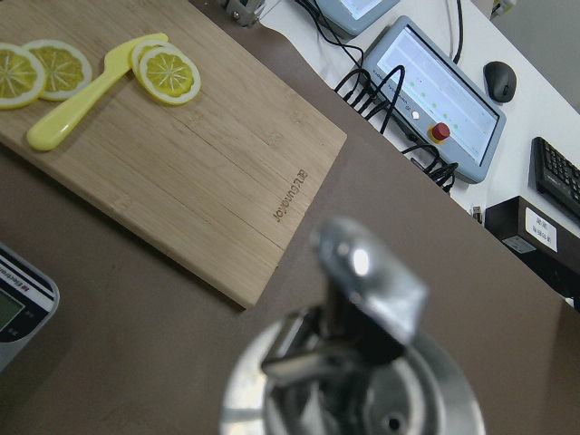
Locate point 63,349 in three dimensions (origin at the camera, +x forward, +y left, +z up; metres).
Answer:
(0.307, 0.167, -0.098)

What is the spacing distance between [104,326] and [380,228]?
0.309 meters

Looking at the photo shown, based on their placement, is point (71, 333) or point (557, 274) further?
point (557, 274)

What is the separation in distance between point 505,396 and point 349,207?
295mm

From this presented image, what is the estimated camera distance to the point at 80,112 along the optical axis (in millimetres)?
348

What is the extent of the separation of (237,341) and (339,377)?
175mm

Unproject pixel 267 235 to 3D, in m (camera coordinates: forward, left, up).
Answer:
(0.400, 0.022, -0.018)

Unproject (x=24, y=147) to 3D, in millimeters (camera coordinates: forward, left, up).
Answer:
(325, 207, 54)

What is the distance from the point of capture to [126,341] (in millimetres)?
328

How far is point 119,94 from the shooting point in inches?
14.78

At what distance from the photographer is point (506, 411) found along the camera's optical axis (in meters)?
0.492

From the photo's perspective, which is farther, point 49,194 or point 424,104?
point 424,104

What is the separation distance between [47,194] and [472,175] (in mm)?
649

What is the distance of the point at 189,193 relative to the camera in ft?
1.237

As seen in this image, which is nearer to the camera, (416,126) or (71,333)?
(71,333)

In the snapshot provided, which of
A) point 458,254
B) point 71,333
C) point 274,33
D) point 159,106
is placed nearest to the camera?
point 71,333

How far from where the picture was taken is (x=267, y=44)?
49.7cm

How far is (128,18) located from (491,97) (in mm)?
774

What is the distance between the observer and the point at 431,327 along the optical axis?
0.481 meters

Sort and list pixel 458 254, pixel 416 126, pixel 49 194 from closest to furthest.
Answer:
pixel 49 194 → pixel 458 254 → pixel 416 126

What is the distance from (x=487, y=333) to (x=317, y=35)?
1.725 feet

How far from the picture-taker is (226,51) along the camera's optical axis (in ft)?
1.476

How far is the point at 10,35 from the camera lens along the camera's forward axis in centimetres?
34.7
